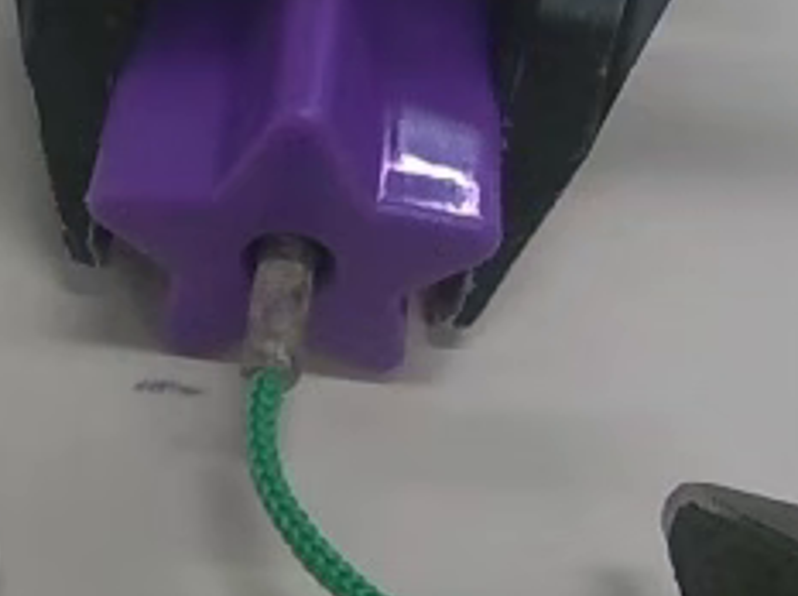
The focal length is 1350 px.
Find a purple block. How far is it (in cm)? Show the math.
Pixel: (306, 80)
Opposite edges: (113, 95), (501, 132)
Size in pixels = √((501 − 113)² + (132 − 95)²) = 390 px
Physical size ≈ 3.2 cm
Distance from the camera = focal length × physical size ÷ size in pixels = 1350 × 3.2 ÷ 390 = 11.1 cm
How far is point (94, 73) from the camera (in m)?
0.11
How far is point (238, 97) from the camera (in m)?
0.11
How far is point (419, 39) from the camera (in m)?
0.11
